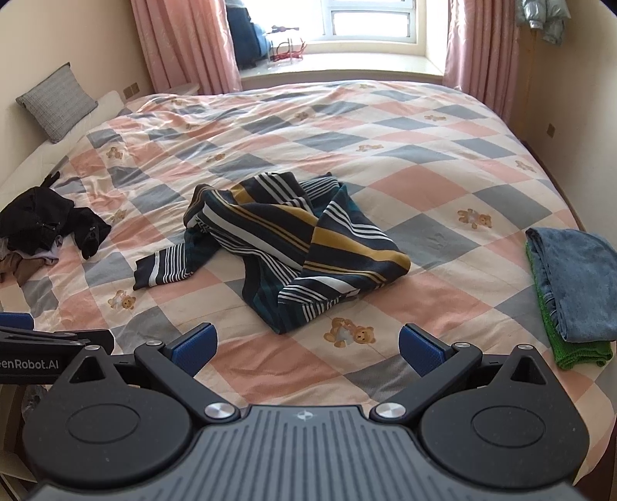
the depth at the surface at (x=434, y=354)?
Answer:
Maybe 0.097 m.
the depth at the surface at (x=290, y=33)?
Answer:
Maybe 1.845 m.
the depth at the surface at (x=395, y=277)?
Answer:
Maybe 0.464 m.
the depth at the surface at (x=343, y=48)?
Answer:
Maybe 2.031 m.
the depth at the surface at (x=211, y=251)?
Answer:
Maybe 0.580 m.
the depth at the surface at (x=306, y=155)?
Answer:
Maybe 0.799 m.
